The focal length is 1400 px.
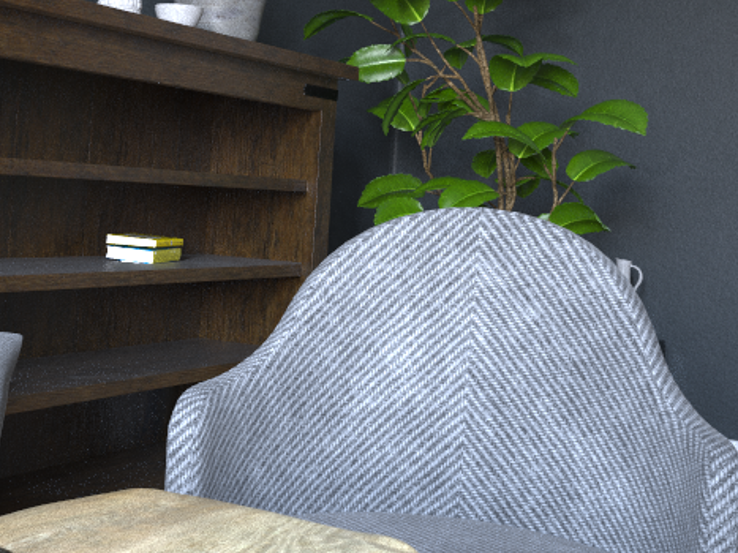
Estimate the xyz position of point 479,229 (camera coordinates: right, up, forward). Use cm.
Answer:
(15, 6, 191)

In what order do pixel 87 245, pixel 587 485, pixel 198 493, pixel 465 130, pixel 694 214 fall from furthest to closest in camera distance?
pixel 465 130, pixel 694 214, pixel 87 245, pixel 587 485, pixel 198 493

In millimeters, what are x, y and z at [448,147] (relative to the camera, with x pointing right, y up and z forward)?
(290, 478, 5220)

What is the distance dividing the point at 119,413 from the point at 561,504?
2.10 meters

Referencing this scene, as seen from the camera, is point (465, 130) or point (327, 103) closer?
point (327, 103)

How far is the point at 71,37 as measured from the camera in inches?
109

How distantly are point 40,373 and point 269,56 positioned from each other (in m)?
0.96

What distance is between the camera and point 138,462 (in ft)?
11.9

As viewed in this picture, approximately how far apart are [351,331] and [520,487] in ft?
0.97

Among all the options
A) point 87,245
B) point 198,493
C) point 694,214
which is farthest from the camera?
point 694,214

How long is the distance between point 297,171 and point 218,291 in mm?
427

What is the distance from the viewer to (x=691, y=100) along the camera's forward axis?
4.85 m

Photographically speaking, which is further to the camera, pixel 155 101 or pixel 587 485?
pixel 155 101

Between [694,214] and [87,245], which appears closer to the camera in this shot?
[87,245]

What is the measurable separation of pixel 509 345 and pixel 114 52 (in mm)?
1378

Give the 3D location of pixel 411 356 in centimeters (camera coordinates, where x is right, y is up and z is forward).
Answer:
(6, -10, 189)

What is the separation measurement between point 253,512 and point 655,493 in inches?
26.6

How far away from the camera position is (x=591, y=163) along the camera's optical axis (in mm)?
3987

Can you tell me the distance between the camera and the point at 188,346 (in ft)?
12.5

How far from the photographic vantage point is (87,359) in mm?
3407

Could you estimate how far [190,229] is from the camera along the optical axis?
3.97 meters

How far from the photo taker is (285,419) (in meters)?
1.81

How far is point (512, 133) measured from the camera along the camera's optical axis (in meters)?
3.86
